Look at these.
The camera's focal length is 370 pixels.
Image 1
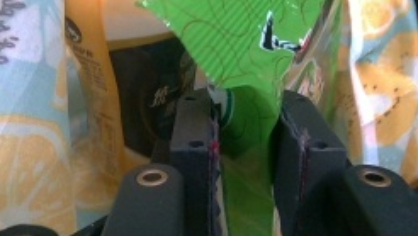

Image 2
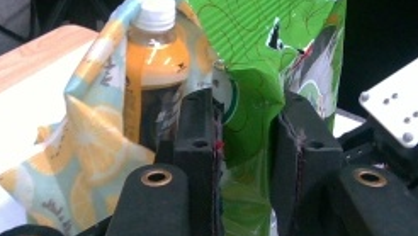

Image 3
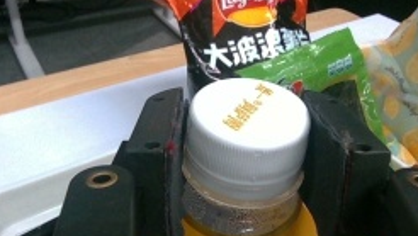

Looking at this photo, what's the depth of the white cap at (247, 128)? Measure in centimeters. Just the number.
8.8
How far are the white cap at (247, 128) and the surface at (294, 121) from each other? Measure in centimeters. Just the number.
1.3
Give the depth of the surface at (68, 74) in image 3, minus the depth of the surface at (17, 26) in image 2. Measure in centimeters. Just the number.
-116.0
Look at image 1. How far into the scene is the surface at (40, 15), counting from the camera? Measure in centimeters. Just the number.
9.5
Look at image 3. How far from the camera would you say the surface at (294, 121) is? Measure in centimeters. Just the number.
9.1
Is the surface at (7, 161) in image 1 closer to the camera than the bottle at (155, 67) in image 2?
Yes
